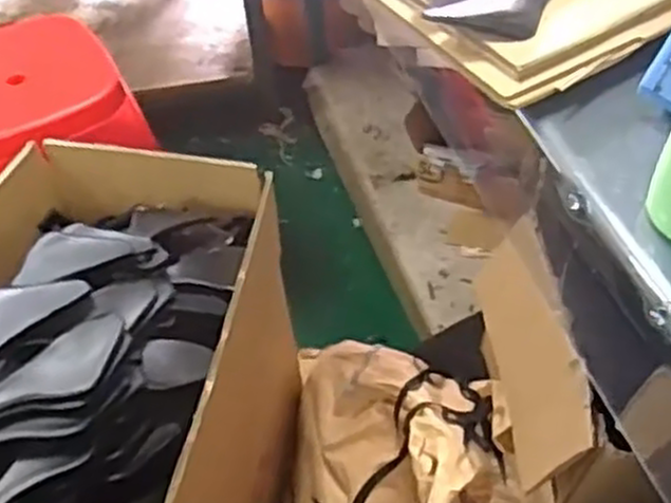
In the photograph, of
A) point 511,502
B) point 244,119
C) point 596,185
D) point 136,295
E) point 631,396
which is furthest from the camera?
point 244,119

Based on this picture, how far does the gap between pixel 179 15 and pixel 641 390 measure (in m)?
1.74

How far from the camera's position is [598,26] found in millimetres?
685

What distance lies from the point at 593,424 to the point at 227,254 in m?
0.47

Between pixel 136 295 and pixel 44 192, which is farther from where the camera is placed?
pixel 44 192

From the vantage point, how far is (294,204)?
1.90 meters

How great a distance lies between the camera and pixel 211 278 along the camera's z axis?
3.282 ft

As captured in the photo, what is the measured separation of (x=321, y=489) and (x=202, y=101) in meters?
1.04

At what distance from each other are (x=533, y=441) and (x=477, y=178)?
63.9cm

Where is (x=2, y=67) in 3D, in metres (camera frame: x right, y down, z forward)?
(-0.528, -0.296, 1.348)

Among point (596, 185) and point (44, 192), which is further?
point (44, 192)

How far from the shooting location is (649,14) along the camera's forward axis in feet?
2.30

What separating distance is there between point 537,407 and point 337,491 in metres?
0.39

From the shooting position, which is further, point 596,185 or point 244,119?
point 244,119

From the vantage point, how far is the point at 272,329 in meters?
1.16

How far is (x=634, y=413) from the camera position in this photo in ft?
2.55

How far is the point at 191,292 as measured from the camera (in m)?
0.94

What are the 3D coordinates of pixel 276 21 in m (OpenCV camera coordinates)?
(-0.130, -0.525, 1.865)

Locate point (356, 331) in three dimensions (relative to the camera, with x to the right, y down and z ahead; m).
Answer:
(0.049, 0.166, 1.731)

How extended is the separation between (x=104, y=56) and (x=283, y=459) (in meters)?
0.72

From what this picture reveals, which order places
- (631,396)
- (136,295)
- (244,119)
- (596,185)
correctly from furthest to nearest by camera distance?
(244,119)
(136,295)
(631,396)
(596,185)

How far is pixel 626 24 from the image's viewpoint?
0.69 metres

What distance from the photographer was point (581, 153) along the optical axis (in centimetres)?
64.9
